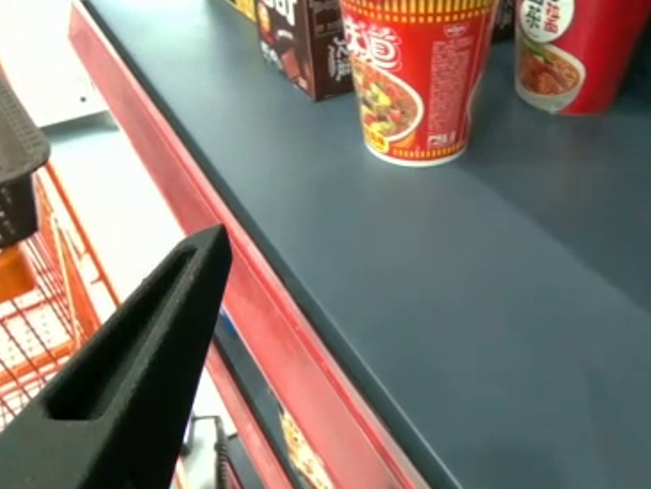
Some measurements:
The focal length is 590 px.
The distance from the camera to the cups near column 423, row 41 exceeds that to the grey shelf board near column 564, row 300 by 4 cm.
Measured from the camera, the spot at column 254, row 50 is 45 cm away.
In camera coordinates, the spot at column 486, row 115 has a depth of 37 cm.
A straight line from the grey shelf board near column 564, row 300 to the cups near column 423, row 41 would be 14 cm long.
